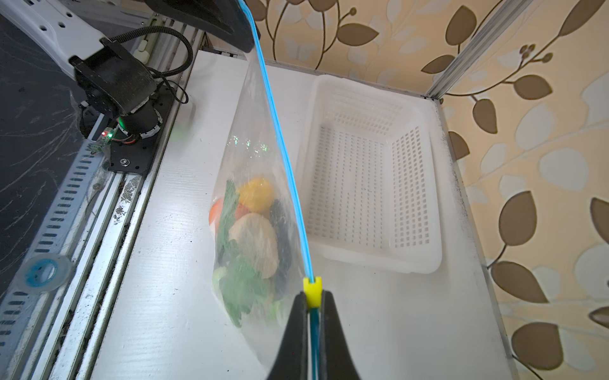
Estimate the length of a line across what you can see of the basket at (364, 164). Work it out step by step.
Real span ≈ 35.5 cm
Edges: (356, 82), (374, 267)
Span in pixels = √((374 − 356)² + (267 − 82)²) = 186 px
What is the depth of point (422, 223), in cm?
39.7
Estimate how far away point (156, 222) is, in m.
0.373
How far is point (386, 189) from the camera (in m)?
0.498
